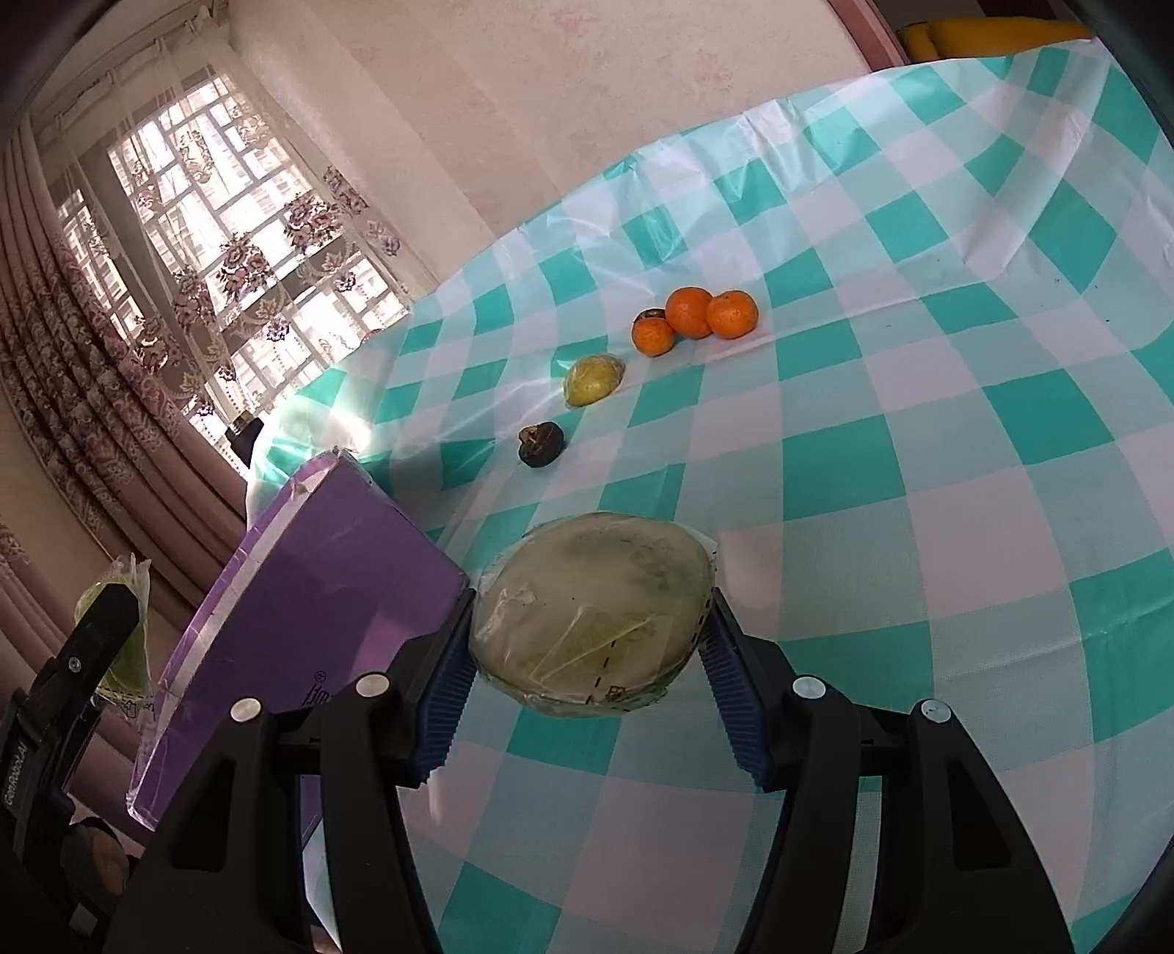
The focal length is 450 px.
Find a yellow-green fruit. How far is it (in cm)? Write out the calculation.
Position in the image: (593, 380)
Endpoints: (563, 393), (624, 362)
Span in pixels = √((624 - 563)² + (393 - 362)²) = 68 px
Real span ≈ 6.2 cm
Distance = focal length · real span / span in pixels = 450 · 6.2 / 68 = 41.0 cm
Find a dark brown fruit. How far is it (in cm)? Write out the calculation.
Position in the image: (541, 442)
Endpoints: (517, 451), (565, 439)
Span in pixels = √((565 - 517)² + (451 - 439)²) = 49 px
Real span ≈ 3.9 cm
Distance = focal length · real span / span in pixels = 450 · 3.9 / 49 = 35.8 cm
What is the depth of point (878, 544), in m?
0.147
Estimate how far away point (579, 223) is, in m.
0.430
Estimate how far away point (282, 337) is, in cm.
96.1
